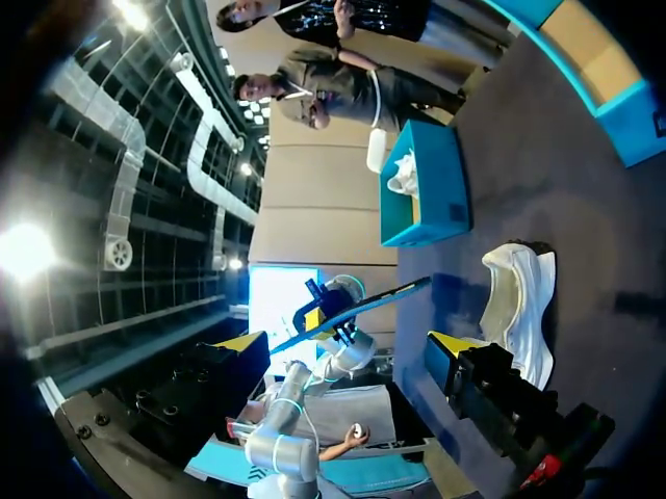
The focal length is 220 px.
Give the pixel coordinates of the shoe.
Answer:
[515,306]

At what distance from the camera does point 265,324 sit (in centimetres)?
183.5

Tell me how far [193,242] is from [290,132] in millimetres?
4131

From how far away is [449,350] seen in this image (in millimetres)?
86

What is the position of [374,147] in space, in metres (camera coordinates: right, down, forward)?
(0.236, -0.983, 1.806)

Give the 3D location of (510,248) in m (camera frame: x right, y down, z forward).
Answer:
(0.230, -0.009, 0.249)

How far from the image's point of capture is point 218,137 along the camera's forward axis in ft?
14.38

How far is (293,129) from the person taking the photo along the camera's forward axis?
89.75 inches

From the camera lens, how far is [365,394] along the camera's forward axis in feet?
3.07

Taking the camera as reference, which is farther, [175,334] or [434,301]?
[175,334]

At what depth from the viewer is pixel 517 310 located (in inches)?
8.54

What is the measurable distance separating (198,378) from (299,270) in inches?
77.14

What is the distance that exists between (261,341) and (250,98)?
4.716 ft

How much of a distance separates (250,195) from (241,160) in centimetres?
115.8

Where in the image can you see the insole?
(354,306)

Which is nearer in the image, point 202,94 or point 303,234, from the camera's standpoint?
point 303,234

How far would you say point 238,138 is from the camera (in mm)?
5199

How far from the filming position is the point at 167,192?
3378 millimetres

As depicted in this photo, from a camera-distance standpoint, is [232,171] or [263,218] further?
[232,171]
